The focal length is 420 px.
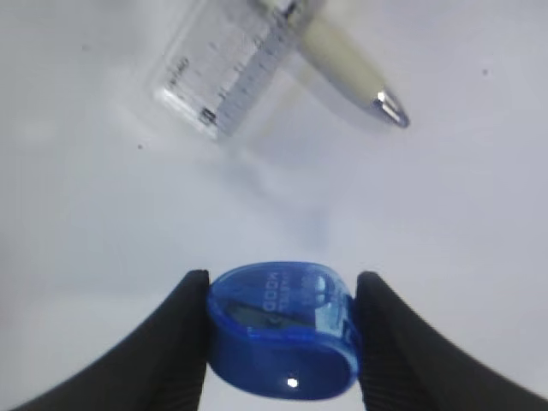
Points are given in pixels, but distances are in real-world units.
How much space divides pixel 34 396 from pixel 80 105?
6.02 inches

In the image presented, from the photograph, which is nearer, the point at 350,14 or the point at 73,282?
the point at 350,14

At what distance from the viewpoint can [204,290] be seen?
10.4 cm

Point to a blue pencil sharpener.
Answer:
[280,334]

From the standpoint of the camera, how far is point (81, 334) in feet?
0.645

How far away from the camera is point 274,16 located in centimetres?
13.4

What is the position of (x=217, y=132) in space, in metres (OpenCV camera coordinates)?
(-0.021, -0.022, 0.158)

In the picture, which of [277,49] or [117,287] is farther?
[117,287]

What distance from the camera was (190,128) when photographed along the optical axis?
0.520 feet

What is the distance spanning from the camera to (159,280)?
7.22 inches

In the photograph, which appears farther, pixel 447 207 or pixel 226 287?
pixel 447 207

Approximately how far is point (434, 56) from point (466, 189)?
51 millimetres

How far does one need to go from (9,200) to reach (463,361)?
6.92 inches

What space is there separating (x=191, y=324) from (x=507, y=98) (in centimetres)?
12.9

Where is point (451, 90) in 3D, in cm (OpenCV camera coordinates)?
(6.1, -3.5, 14.7)

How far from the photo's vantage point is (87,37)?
0.490 feet

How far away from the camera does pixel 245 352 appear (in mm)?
92

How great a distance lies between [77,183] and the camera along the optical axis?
6.69 inches
